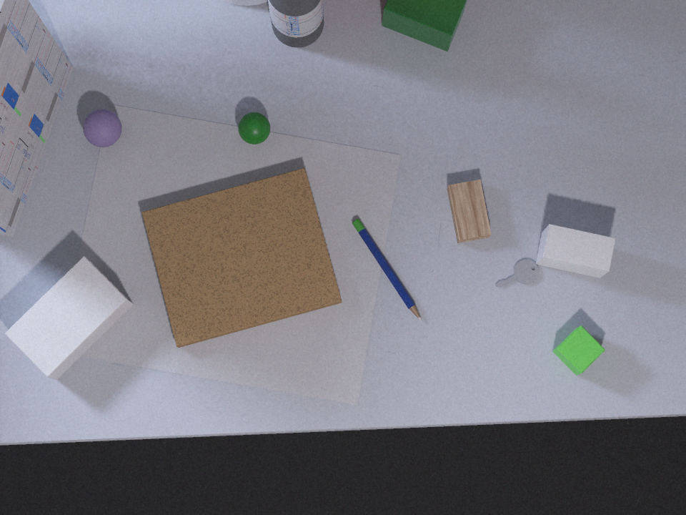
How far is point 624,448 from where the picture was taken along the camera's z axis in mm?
2466

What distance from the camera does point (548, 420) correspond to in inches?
62.23

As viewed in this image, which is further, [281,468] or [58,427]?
[281,468]

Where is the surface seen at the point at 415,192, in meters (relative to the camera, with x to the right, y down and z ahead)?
(0.082, -0.073, 1.616)

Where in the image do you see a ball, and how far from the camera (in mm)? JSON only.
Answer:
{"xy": [254, 128], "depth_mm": 1588}

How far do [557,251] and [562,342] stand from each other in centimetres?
10.8

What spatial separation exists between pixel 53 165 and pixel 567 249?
58.0 cm

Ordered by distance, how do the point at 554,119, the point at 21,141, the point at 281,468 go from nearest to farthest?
the point at 21,141, the point at 554,119, the point at 281,468

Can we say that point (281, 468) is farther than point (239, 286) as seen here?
Yes

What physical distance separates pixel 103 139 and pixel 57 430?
1.063 feet

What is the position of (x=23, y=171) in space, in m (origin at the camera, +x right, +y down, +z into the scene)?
(-0.348, -0.094, 1.563)

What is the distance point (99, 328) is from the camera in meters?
1.55

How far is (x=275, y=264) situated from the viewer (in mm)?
1581

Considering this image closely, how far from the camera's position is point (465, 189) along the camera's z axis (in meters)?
1.59

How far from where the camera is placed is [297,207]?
1590 millimetres

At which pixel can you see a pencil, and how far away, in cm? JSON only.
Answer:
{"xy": [386, 267], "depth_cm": 159.4}

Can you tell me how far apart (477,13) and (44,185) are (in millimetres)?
529

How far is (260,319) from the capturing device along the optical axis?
5.158ft

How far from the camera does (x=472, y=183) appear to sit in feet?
5.24
